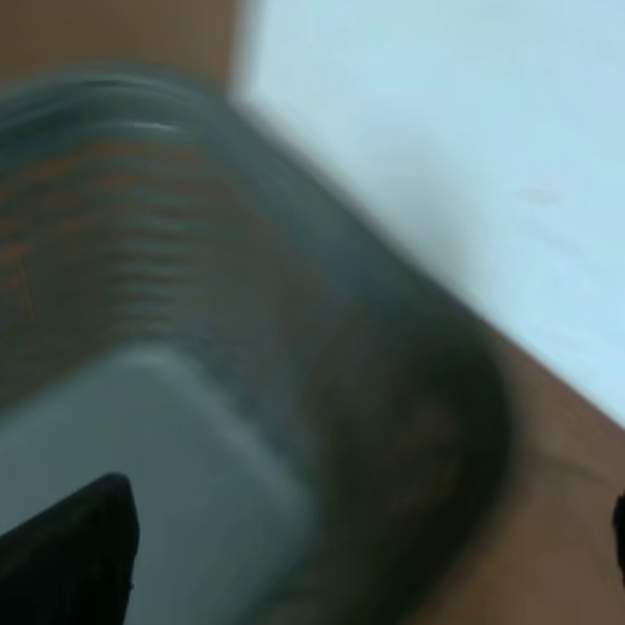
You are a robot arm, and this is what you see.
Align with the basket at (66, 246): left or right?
Left
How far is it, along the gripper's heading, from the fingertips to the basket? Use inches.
10.3 inches
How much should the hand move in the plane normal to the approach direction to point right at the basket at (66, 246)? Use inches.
7.3 inches left; 2.2 inches down
